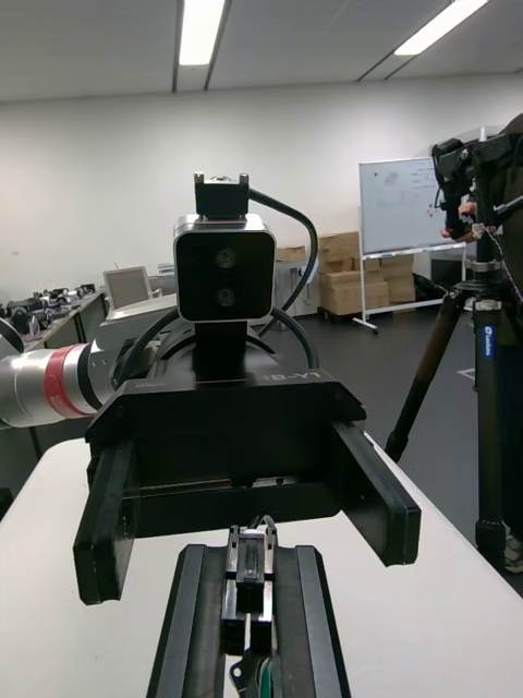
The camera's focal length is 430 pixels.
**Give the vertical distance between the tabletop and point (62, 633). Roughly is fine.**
around 0 millimeters

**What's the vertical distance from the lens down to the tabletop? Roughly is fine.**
around 441 millimeters

